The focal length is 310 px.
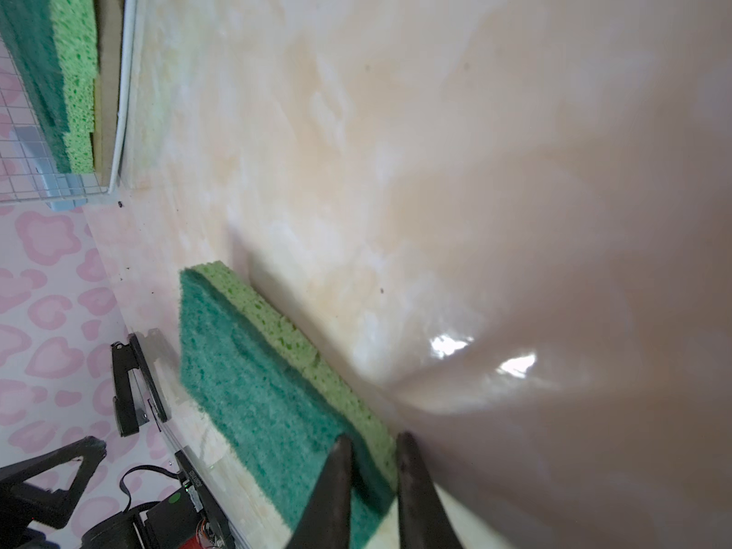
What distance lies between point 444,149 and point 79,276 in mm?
781

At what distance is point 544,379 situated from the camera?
0.061 m

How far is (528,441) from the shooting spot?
0.068 metres

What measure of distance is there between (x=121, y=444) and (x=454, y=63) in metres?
0.886

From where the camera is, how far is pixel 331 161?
0.282ft

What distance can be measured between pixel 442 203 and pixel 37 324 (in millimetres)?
794

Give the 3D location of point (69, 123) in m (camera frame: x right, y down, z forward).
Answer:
(-0.188, -0.089, 0.199)

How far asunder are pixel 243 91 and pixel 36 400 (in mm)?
775

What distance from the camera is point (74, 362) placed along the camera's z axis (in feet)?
1.976

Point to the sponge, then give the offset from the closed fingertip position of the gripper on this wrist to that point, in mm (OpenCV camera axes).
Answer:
[245,380], offset (-50, -12, 27)

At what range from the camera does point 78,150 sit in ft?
0.744

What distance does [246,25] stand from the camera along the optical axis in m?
0.095

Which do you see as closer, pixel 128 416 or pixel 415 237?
pixel 415 237

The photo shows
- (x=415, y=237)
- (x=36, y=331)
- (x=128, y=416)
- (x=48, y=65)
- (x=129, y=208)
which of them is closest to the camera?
(x=415, y=237)

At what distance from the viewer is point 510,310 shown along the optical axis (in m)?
0.062

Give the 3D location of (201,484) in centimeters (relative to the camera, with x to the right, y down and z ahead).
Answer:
(-23.2, 27.7, 43.7)

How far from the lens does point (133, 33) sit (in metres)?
0.156

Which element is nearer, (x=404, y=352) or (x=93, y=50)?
(x=404, y=352)
